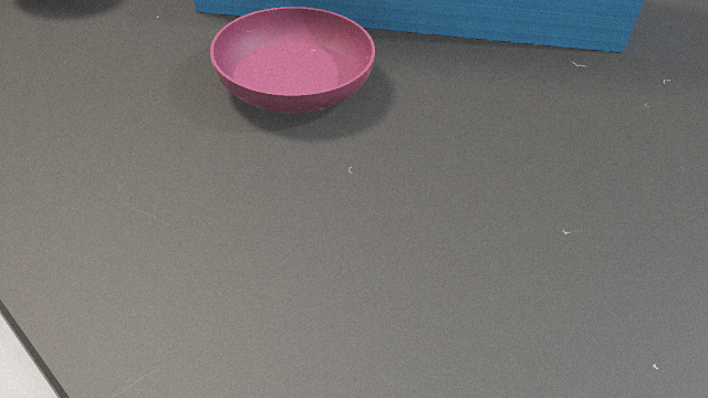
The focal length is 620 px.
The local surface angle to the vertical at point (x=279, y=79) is 90 deg.
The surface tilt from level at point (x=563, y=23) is 90 deg.
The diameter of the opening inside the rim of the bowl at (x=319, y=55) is 3 inches.
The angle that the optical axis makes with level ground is 45 deg.
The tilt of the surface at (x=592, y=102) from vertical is 90 deg.
